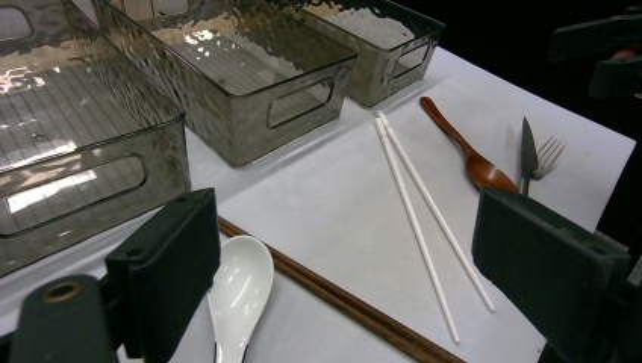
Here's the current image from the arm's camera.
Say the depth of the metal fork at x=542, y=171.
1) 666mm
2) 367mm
2)
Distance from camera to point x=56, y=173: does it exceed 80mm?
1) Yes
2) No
1)
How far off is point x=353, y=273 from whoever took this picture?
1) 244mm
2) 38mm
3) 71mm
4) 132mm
1)
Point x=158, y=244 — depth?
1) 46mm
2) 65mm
2)
